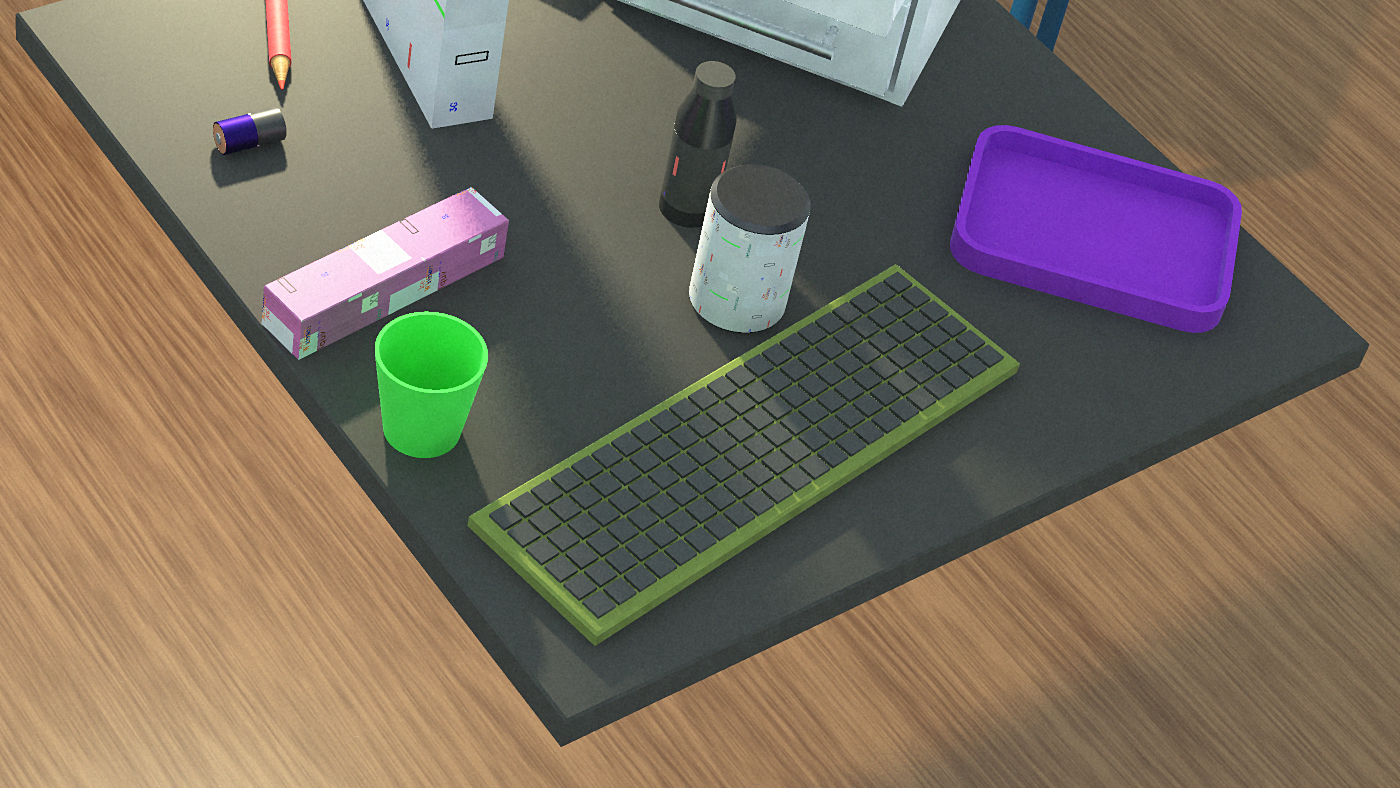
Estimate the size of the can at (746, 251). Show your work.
Real size ≈ 12.6 cm
Endpoints: (727, 330), (768, 166)
Size in the image = √((768 - 727)² + (330 - 166)²) = 169 px
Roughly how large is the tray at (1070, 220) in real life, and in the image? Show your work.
Real size ≈ 22.0 cm
Endpoints: (963, 191), (1233, 266)
Size in the image = √((1233 - 963)² + (266 - 191)²) = 280 px
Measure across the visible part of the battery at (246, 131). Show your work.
Real size ≈ 5.5 cm
Endpoints: (214, 139), (284, 122)
Size in the image = √((284 - 214)² + (139 - 122)²) = 72 px
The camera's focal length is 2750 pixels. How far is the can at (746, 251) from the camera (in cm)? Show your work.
Depth = focal length · real size / size in the image = 2750 · 12.6 / 169 = 205.0 cm
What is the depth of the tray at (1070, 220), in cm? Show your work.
Depth = focal length · real size / size in the image = 2750 · 22.0 / 280 = 216.1 cm
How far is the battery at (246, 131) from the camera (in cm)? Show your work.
Depth = focal length · real size / size in the image = 2750 · 5.5 / 72 = 210.1 cm
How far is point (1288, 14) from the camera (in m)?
3.95
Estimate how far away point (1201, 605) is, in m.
3.13
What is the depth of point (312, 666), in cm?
287.7
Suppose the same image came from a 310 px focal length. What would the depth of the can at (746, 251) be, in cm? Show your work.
Depth = focal length · real size / size in the image = 310 · 12.6 / 169 = 23.1 cm
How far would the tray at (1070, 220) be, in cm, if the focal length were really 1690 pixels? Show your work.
Depth = focal length · real size / size in the image = 1690 · 22.0 / 280 = 132.8 cm
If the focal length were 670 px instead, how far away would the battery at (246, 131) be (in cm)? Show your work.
Depth = focal length · real size / size in the image = 670 · 5.5 / 72 = 51.2 cm
